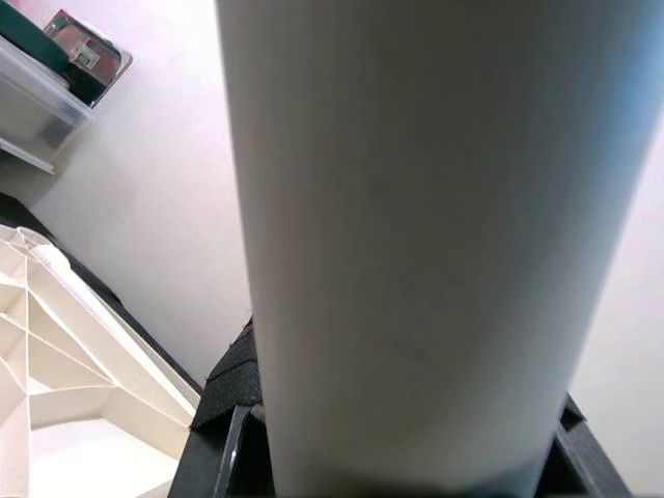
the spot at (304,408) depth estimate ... 2.5 in.
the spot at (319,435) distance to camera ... 2.5 in.
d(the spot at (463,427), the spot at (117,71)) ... 39.5 in.
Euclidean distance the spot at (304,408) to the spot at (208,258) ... 29.7 in.
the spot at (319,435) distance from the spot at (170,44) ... 38.5 in.
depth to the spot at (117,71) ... 33.9 in.
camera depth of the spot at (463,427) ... 2.4 in.
